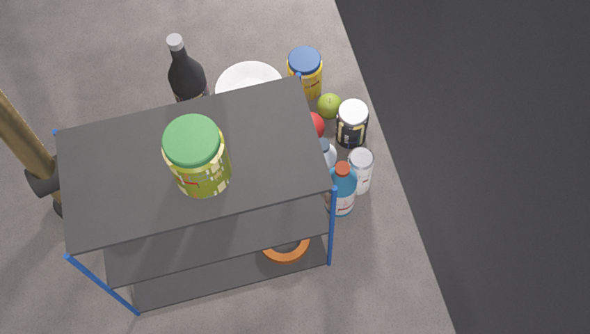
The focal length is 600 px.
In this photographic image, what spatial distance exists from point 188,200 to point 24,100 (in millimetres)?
774

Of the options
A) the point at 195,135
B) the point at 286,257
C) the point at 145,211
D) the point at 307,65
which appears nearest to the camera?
the point at 195,135

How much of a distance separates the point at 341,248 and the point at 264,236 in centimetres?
25.2

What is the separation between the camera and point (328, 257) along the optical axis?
1190mm

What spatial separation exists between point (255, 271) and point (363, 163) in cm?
31.5

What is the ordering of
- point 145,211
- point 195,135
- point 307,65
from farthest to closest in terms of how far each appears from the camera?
point 307,65
point 145,211
point 195,135

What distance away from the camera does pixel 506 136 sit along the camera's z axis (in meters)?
2.403

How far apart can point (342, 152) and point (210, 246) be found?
0.433m

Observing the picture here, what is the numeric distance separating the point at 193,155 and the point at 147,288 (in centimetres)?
53.1

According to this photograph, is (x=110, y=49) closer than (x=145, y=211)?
No

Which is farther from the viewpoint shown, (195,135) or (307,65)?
(307,65)

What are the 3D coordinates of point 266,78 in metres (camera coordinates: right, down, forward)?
(-0.070, -0.213, 1.442)

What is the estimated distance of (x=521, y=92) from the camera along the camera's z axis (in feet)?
8.174

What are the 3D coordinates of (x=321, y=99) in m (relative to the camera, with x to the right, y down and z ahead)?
(0.060, -0.154, 1.362)

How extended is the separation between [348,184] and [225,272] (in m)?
0.317

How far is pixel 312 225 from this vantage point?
107.1 centimetres

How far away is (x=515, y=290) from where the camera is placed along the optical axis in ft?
6.986

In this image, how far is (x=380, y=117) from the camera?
96.72 inches

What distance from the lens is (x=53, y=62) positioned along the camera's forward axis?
149.2 centimetres

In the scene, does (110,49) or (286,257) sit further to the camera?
(110,49)

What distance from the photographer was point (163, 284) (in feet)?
4.023

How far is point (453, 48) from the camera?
8.528ft

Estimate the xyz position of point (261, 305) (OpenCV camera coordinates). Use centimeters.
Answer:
(-6.7, 28.1, 121.1)
